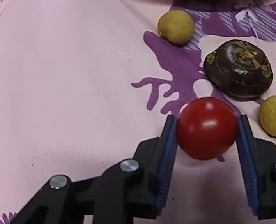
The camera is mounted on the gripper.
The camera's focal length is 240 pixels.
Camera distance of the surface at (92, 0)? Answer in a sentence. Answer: From where the picture was taken, the surface at (92, 0) is about 8.4 inches away.
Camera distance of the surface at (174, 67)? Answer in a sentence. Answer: From where the picture was taken, the surface at (174, 67) is about 6.8 inches away.
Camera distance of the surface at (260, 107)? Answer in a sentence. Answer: From where the picture was taken, the surface at (260, 107) is about 5.4 inches away.
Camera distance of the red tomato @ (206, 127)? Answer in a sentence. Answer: From where the picture was taken, the red tomato @ (206, 127) is about 4.2 inches away.
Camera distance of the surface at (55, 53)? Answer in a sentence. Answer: From where the picture was taken, the surface at (55, 53) is about 7.2 inches away.
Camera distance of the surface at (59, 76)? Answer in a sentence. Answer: From where the picture was taken, the surface at (59, 76) is about 6.7 inches away.
